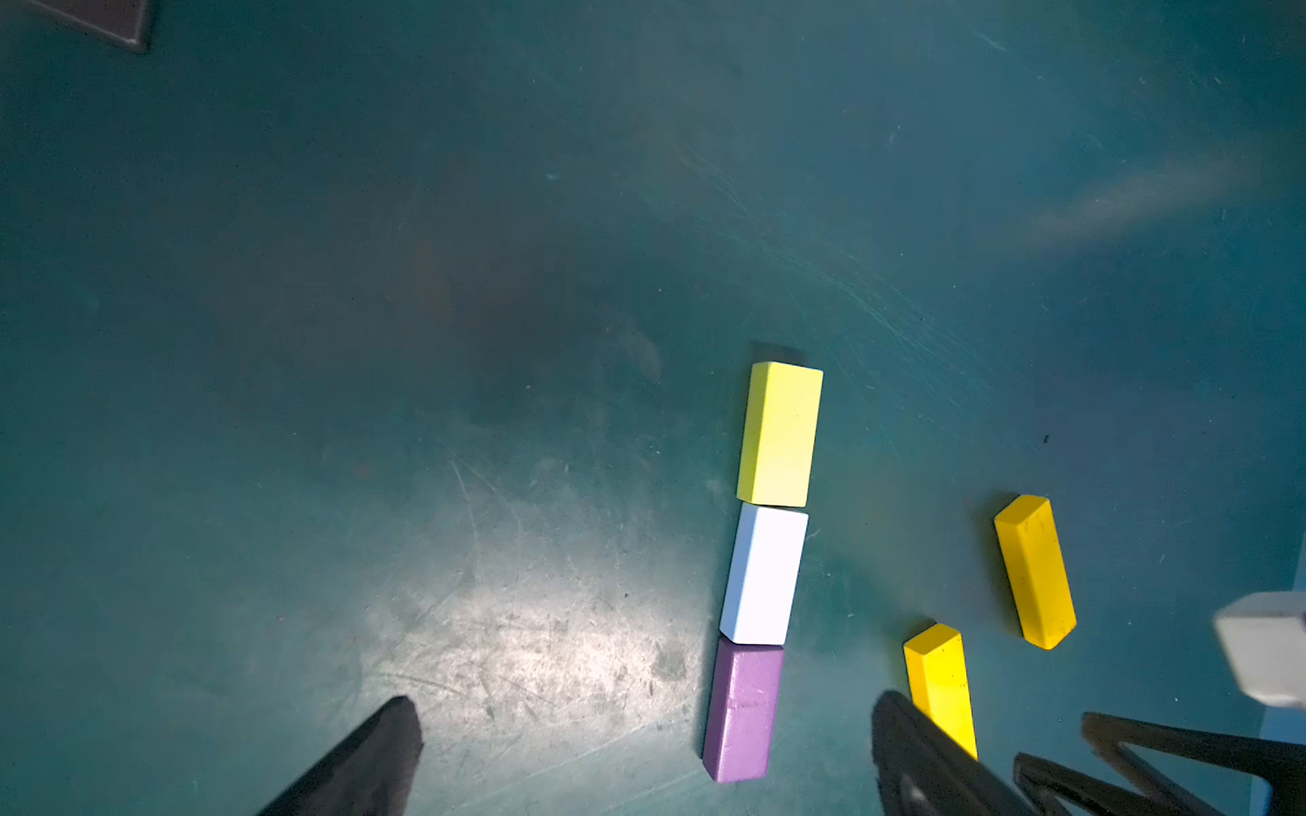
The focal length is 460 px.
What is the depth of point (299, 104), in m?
0.146
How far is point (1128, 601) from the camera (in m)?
0.332
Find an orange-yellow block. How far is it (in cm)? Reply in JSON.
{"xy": [1027, 528], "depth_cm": 26.4}
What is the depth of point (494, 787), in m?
0.190
